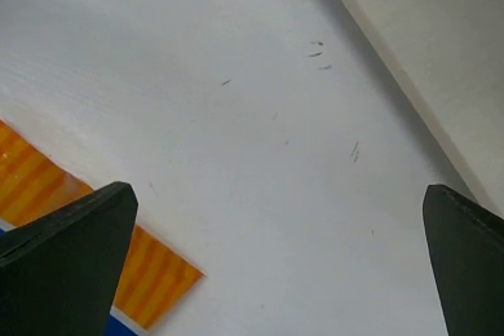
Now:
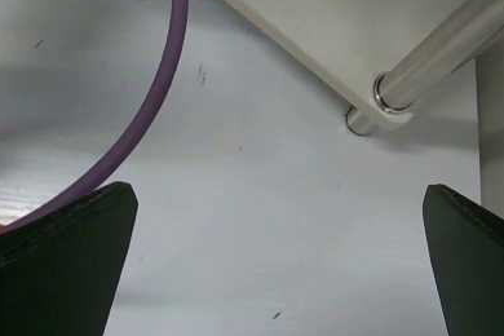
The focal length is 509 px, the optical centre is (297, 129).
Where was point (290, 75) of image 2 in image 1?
[430, 176]
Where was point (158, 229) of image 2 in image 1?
[283, 284]
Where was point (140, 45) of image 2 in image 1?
[309, 110]
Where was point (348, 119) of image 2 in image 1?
hidden
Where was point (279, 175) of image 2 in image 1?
[399, 267]
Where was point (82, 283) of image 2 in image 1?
on the gripper
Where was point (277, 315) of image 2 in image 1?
out of view
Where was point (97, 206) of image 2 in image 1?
on the gripper
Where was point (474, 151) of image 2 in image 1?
out of view
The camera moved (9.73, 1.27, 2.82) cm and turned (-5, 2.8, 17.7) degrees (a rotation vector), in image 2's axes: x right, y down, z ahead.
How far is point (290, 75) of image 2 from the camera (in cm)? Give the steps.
Match in image 1: (430, 176)
Lens distortion: small
Without the rotation = (430, 176) rotated by (5, -2.8, -17.7) degrees = (405, 94)
Parallax in x = 405 - 290 = 115 px
Pixels from centre = 405 - 297 = 108 px
Depth = (focal length * move right - pixels from centre * move ahead) / parallax = (509 * 9.73 - 108 * 2.82) / 115 = (4952.57 - 304.56) / 115 = 4648.01 / 115 = 40.4 cm
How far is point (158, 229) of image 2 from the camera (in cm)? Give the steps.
Match in image 1: (283, 284)
Lens distortion: small
Without the rotation = (283, 284) rotated by (5, -2.8, -17.7) degrees = (299, 238)
Parallax in x = 299 - 158 = 141 px
Pixels from centre = 299 - 297 = 2 px
Depth = (focal length * move right - pixels from centre * move ahead) / parallax = (509 * 9.73 - 2 * 2.82) / 141 = (4952.57 - 5.64) / 141 = 4946.93 / 141 = 35.1 cm
